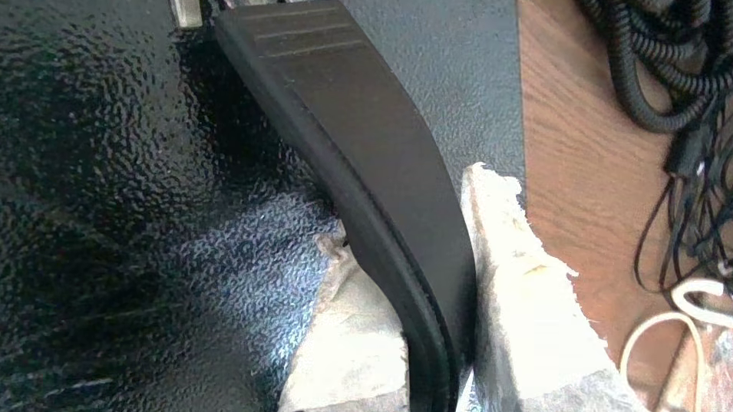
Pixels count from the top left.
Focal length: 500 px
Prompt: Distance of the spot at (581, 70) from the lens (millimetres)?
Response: Around 484 millimetres.

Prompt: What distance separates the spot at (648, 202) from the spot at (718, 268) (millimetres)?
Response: Around 169 millimetres.

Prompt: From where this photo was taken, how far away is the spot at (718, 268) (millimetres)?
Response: Around 630 millimetres.

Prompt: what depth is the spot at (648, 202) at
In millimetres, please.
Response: Around 570 millimetres.

